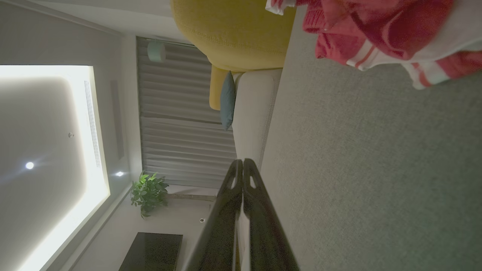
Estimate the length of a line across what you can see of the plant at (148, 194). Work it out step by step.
Actual span: about 74.6 cm
Edges: (147, 216), (150, 176)
Span in pixels = sqrt((150 - 147)^2 + (216 - 176)^2) = 40 px
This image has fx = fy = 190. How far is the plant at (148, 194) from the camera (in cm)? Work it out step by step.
Distance = focal length * actual span / span in pixels = 190 * 74.6 / 40 = 354.3 cm
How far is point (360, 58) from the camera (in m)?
0.15
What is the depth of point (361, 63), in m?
0.14
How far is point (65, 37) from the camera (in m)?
2.11
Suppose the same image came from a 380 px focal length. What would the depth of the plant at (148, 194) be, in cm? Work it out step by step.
Distance = focal length * actual span / span in pixels = 380 * 74.6 / 40 = 708.7 cm
